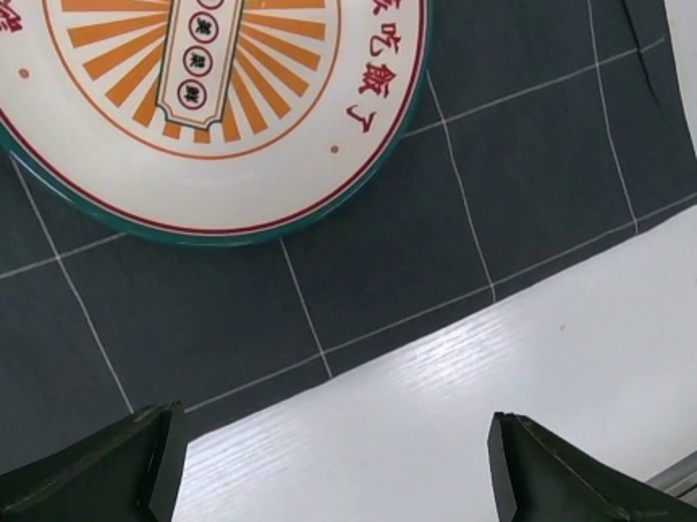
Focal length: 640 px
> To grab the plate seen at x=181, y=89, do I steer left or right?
left
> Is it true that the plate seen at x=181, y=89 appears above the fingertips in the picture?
yes
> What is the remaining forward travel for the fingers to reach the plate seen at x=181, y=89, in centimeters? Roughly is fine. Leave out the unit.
18
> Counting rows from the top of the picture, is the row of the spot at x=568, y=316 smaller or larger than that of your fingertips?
smaller
